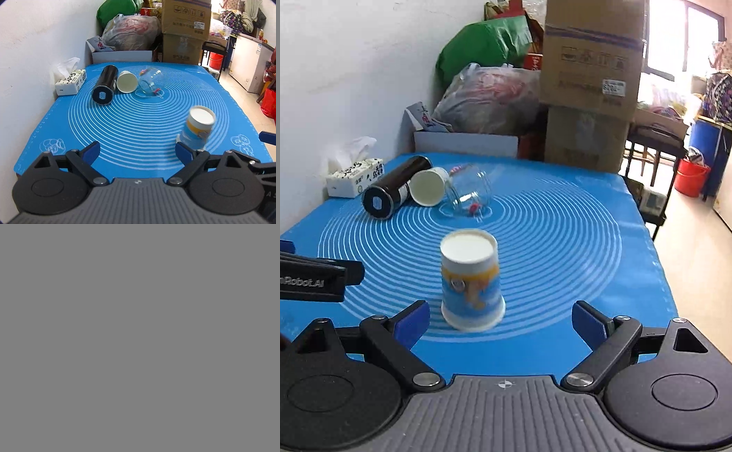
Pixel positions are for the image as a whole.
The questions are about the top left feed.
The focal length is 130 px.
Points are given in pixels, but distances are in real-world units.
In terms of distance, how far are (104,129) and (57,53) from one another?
0.376m

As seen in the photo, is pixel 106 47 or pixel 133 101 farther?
pixel 106 47

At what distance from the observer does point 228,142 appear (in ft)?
0.842

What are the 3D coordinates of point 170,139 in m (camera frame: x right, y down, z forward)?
(0.071, 0.062, 0.278)

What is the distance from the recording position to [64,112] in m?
0.355

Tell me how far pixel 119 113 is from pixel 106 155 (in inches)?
5.36

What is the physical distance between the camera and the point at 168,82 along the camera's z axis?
493mm

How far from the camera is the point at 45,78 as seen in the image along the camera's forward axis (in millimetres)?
355

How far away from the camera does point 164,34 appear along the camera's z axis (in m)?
0.648

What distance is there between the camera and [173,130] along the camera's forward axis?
0.299 m

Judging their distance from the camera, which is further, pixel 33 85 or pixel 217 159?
pixel 33 85

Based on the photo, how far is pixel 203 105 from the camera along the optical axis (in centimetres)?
37.7

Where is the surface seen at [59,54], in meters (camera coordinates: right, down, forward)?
(-0.322, -0.237, 0.414)

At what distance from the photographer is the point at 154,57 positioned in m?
0.706

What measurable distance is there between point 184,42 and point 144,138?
0.658 metres

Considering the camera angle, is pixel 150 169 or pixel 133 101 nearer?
pixel 150 169

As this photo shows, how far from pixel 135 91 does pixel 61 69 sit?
0.298 metres
